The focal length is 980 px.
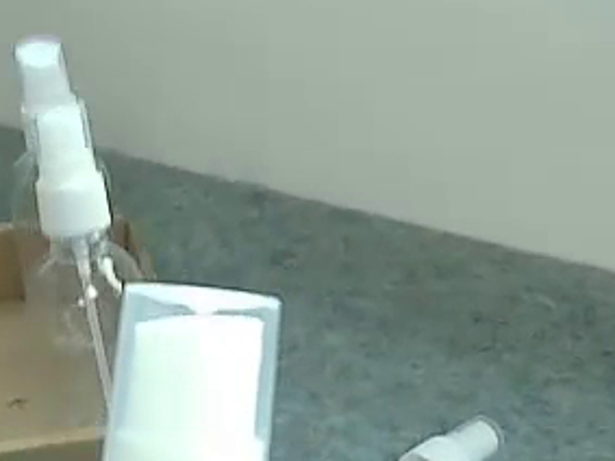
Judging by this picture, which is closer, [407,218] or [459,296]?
[459,296]

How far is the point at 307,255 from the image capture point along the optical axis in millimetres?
500

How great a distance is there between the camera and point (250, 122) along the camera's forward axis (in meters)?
0.552

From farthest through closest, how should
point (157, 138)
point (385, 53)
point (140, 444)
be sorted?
point (157, 138)
point (385, 53)
point (140, 444)

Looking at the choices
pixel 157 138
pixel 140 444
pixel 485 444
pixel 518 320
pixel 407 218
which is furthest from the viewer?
pixel 157 138

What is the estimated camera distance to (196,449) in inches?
4.26

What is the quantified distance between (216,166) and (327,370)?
0.192 metres

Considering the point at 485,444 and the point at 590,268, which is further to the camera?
the point at 590,268

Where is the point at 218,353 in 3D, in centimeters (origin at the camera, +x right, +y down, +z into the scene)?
(-1.0, 1.4, 11.0)

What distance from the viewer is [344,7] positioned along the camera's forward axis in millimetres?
498

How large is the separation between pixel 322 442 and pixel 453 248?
0.526ft

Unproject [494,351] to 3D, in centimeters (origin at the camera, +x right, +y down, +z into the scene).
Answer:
(8.3, 5.4, 44.2)

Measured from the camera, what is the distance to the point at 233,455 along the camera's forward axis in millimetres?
110

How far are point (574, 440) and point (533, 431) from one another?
1.6cm

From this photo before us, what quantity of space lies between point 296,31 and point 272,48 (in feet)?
0.058

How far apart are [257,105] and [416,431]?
223 mm

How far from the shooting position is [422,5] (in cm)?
48.1

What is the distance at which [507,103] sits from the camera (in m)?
0.487

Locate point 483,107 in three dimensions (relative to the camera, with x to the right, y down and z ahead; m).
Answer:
(0.085, -0.059, 0.492)

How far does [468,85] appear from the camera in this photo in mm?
490

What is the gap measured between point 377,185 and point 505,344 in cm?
13.0

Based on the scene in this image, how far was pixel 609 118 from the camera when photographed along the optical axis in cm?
47.1

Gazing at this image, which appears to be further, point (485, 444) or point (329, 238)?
point (329, 238)
